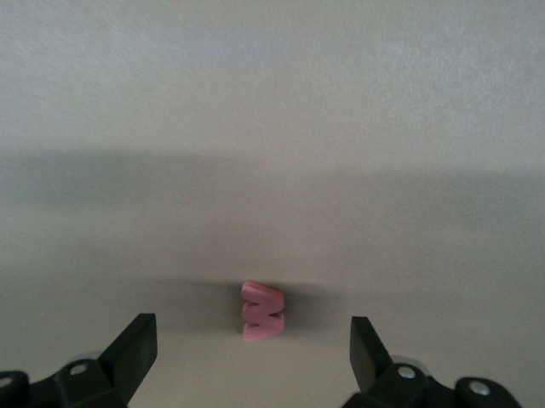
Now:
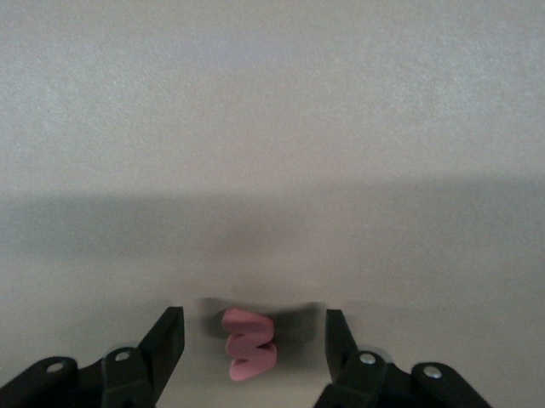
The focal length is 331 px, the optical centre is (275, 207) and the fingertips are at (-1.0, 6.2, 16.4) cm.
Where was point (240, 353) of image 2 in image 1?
[253, 318]
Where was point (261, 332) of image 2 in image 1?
[273, 302]
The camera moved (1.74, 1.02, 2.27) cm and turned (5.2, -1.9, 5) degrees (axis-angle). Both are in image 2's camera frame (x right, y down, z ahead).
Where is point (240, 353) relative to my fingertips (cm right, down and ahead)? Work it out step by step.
In image 1: (253, 318)
Lens distortion: small
Without the rotation = (253, 318) rotated by (-5.2, 1.9, -5) degrees = (275, 353)
Parallax in x = 275 − 240 = 35 px
Pixels from centre = 275 − 275 = 0 px
Depth = (focal length × move right − pixels from centre × move ahead) / parallax = (331 × 1.74 − 0 × 2.27) / 35 = (575.94 − 0) / 35 = 575.94 / 35 = 16.5 cm
Right of the camera = (x − centre x) × depth / focal length = (240 − 275) × 16.5 / 331 = -1.7 cm
Down from the camera = (y − centre y) × depth / focal length = (353 − 207) × 16.5 / 331 = 7.3 cm
Offset = (right, down, depth) − fingertips = (-1.7, 7.3, 16.5) − (-1.0, 6.2, 16.4) = (-0.7, 1.1, 0.1) cm
Between the fingers? maybe
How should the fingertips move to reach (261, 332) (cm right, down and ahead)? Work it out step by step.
In image 1: (273, 302)
Lens distortion: small
Without the rotation = (273, 302) rotated by (-5.2, 1.9, -5) degrees = (294, 335)
Parallax in x = 294 − 261 = 33 px
Pixels from centre = 294 − 275 = 19 px
Depth = (focal length × move right − pixels from centre × move ahead) / parallax = (331 × 1.74 − 19 × 2.27) / 33 = (575.94 − 43.13) / 33 = 532.81 / 33 = 16.1 cm
Right of the camera = (x − centre x) × depth / focal length = (261 − 275) × 16.1 / 331 = -0.7 cm
Down from the camera = (y − centre y) × depth / focal length = (332 − 207) × 16.1 / 331 = 6.1 cm
Offset = (right, down, depth) − fingertips = (-0.7, 6.1, 16.1) − (-1.0, 6.2, 16.4) = (0.3, -0.1, -0.3) cm
Between the fingers? yes
